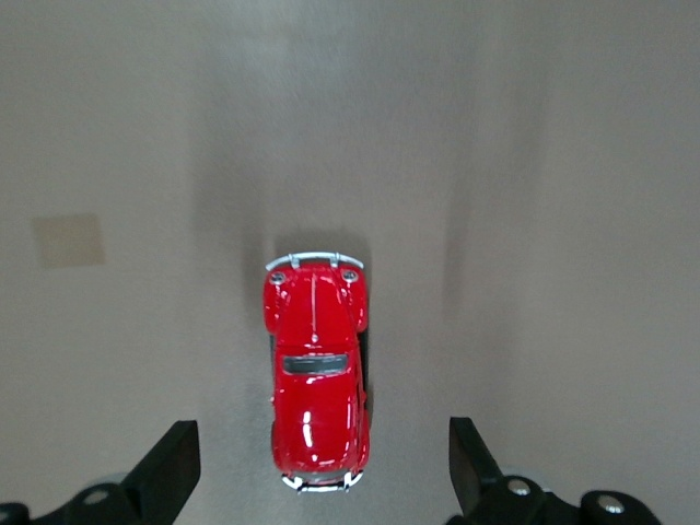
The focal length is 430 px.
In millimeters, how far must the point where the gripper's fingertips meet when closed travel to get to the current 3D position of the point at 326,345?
32

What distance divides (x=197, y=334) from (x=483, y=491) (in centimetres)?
14.3

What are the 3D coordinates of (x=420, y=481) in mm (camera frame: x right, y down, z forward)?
(35, 111, 219)

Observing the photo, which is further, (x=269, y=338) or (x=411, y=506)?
(x=411, y=506)

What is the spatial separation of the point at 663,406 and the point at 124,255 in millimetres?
277

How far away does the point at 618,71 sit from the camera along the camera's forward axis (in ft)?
0.619

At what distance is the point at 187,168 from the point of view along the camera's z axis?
0.188 meters

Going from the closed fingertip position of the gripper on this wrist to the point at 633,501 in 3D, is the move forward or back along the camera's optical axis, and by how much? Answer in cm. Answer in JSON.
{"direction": "back", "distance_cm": 6.9}

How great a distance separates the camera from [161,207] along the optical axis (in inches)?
7.47

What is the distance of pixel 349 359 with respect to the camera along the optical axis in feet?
0.571

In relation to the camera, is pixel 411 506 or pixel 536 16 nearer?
pixel 536 16

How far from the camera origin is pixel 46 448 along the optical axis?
8.13 inches

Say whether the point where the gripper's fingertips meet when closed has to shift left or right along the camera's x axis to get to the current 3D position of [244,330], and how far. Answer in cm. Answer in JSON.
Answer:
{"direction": "left", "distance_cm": 4.1}

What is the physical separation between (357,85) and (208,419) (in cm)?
17.2

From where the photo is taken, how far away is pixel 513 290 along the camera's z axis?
0.204m

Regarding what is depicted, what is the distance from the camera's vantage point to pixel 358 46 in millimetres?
182

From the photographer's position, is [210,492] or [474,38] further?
[210,492]

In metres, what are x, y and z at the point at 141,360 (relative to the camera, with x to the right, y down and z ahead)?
(-0.101, 0.044, 0.201)

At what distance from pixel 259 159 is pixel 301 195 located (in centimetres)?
2.4

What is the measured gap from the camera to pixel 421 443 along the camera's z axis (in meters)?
0.215

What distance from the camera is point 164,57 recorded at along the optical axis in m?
0.179

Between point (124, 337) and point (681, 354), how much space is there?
276mm

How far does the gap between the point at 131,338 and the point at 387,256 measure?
0.416ft

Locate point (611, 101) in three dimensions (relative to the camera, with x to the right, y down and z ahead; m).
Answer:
(0.117, -0.075, 0.191)

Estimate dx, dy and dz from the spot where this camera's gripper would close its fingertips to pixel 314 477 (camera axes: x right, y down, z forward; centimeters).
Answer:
(-0.7, 3.2, 2.4)
